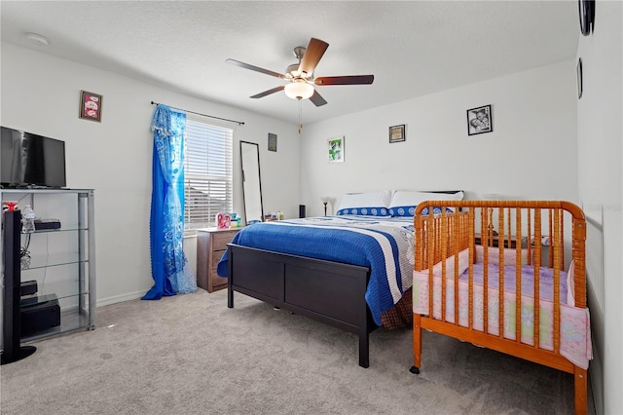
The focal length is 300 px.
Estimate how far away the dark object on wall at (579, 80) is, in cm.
243.0
